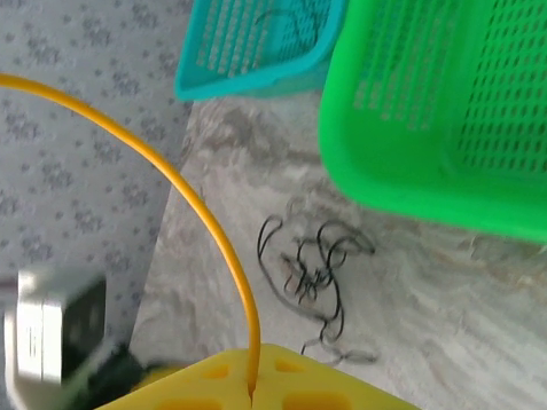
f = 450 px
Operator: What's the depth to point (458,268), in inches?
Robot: 12.4
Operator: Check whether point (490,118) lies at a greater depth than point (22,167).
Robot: no
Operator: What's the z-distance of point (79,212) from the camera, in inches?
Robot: 27.2
